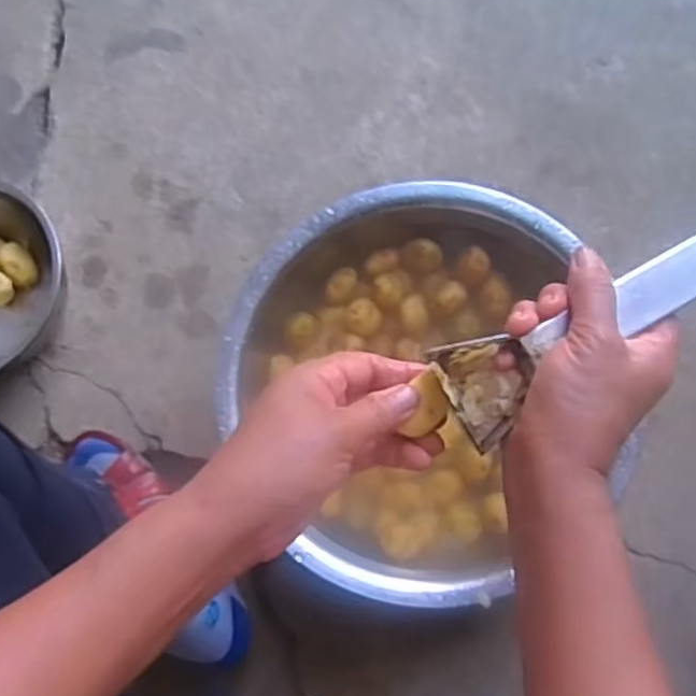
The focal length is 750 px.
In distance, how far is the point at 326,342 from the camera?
679 millimetres

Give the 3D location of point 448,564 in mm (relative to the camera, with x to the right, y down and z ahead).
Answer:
(85, 183, 624)

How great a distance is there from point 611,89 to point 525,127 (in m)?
0.098

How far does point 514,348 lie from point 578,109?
0.482 m

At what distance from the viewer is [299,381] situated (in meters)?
0.364

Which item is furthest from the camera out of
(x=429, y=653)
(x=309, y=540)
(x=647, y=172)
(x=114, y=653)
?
(x=647, y=172)

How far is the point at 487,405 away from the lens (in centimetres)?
39.7

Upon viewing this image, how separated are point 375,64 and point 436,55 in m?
0.063

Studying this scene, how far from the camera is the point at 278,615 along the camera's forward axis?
2.208 ft

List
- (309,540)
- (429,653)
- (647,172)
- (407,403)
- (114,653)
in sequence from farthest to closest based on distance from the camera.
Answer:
(647,172) > (429,653) > (309,540) > (407,403) > (114,653)

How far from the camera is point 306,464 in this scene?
33.8 cm

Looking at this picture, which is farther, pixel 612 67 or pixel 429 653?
pixel 612 67

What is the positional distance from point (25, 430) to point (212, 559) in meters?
0.462

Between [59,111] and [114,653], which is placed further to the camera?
[59,111]

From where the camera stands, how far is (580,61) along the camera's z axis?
2.610 ft

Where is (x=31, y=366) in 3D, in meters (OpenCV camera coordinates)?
(-0.303, 0.019, 0.733)

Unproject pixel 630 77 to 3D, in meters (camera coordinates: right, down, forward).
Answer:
(0.291, -0.276, 0.787)

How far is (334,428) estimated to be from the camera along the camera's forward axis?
34.4 cm

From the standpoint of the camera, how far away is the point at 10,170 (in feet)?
2.589

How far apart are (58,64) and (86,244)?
205 mm

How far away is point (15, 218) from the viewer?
2.518ft

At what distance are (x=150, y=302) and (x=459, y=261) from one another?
304 mm

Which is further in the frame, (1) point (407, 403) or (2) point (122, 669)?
(1) point (407, 403)
